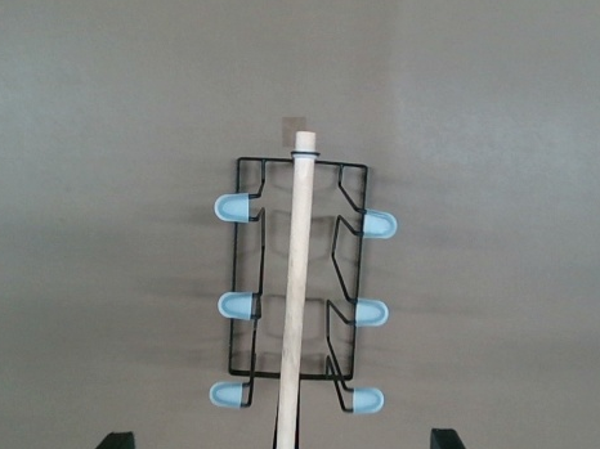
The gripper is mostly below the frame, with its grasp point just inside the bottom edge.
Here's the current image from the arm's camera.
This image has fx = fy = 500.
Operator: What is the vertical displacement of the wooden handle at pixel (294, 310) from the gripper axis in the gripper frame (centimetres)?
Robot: Roughly 0.7 centimetres up.
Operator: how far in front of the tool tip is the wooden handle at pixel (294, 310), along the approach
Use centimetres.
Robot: Approx. 17.4 centimetres.
